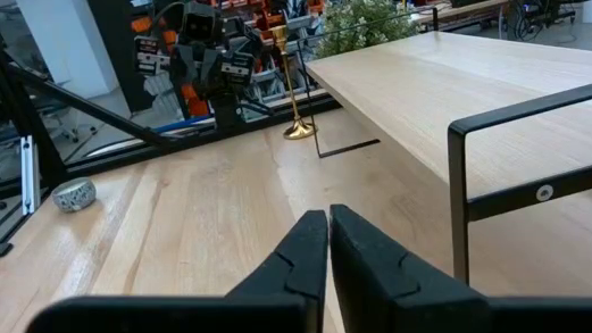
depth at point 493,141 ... 19 cm.
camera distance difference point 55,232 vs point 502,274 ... 24 cm.
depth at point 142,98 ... 460 cm.
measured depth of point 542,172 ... 16 cm.
